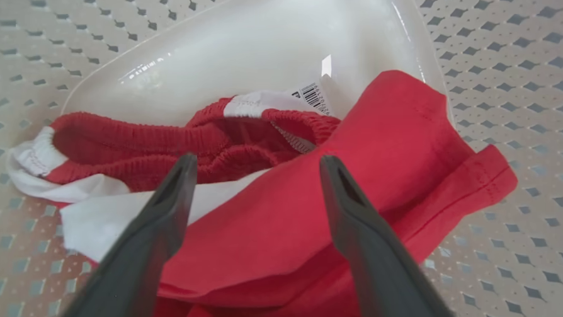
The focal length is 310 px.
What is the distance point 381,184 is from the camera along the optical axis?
0.147 m

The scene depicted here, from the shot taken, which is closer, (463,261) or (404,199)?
(404,199)

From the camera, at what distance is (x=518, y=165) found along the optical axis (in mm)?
193

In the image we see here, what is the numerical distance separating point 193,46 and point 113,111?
64mm

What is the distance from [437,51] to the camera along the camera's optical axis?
20.5 centimetres

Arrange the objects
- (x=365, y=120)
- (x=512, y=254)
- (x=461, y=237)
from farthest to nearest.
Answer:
(x=461, y=237)
(x=512, y=254)
(x=365, y=120)

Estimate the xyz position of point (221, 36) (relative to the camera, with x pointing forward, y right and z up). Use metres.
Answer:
(0.187, -0.038, 0.078)

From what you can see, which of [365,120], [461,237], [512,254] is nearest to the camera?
[365,120]

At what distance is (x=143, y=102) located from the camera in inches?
7.37

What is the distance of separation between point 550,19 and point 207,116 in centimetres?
18.2

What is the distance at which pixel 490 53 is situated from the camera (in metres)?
0.177

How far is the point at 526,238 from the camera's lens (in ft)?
0.591

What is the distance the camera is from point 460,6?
174 mm

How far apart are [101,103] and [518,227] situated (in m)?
0.256

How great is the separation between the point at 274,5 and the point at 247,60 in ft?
0.128

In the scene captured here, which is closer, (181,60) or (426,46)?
(181,60)

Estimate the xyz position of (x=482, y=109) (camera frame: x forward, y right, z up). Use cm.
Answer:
(20.2, 12.9, 3.2)

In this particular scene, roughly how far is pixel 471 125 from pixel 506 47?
60mm

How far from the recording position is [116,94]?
0.179 metres

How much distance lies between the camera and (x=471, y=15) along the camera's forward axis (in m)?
0.172

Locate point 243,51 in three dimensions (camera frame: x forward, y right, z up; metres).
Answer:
(0.195, -0.025, 0.070)

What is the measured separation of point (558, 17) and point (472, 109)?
7.6cm

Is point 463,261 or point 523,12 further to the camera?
point 463,261
